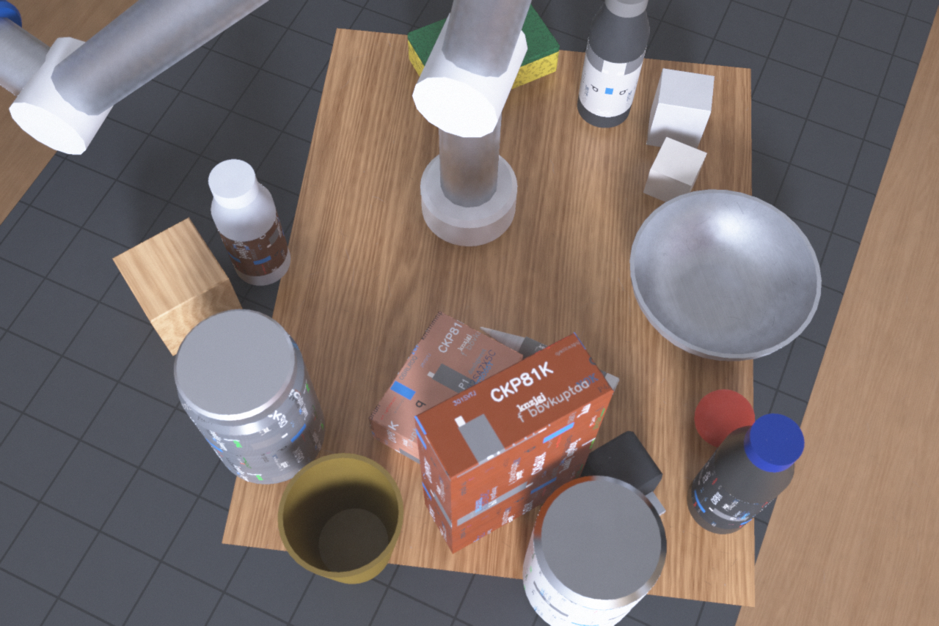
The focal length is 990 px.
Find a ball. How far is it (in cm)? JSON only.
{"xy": [722, 415], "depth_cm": 65.3}
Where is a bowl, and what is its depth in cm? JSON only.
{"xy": [725, 275], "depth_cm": 73.7}
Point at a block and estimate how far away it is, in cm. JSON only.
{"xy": [680, 108], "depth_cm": 74.3}
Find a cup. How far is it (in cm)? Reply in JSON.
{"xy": [341, 517], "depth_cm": 65.6}
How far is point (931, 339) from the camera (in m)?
1.760
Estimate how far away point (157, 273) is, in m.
0.672
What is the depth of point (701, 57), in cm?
83.0
